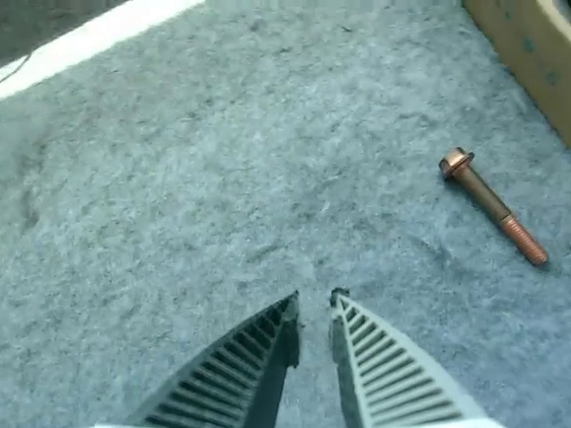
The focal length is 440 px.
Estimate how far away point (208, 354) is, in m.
0.10
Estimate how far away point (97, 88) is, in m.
0.31
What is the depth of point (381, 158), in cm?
26.0
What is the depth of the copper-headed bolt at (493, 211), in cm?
23.0
